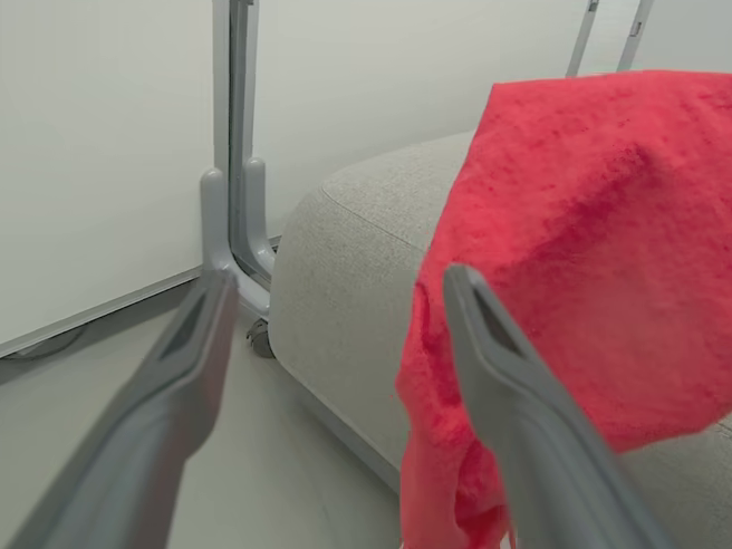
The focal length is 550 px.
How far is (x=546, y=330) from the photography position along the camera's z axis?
20.9 centimetres

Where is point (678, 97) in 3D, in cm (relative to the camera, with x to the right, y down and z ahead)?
(10.7, -6.0, 18.3)

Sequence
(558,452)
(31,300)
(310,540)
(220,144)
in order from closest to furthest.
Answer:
(558,452)
(310,540)
(31,300)
(220,144)

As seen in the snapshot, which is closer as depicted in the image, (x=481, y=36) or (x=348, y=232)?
(x=348, y=232)

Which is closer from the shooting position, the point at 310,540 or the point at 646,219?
the point at 646,219

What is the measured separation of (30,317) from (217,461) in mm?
308

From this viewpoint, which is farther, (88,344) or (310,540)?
(88,344)

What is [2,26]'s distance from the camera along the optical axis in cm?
52.6

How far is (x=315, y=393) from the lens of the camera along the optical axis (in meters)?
0.629

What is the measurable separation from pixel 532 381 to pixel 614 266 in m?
0.136

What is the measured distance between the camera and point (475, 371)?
84 millimetres

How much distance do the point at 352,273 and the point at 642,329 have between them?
1.184 ft

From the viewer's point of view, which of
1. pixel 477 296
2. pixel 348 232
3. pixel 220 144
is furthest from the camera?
pixel 220 144

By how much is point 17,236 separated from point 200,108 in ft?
0.935

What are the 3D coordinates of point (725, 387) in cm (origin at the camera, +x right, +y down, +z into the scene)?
(11.3, 3.5, 17.3)

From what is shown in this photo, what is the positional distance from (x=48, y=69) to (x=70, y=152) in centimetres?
10.1

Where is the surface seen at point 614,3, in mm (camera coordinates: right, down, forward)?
(610, -664, 1301)

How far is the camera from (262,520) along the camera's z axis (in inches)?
24.88

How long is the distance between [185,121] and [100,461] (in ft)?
2.452

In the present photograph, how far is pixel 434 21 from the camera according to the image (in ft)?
3.286

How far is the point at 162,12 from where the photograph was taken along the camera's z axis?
0.642 metres

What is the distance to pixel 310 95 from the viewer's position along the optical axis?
88.4cm

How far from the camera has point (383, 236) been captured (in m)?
0.517
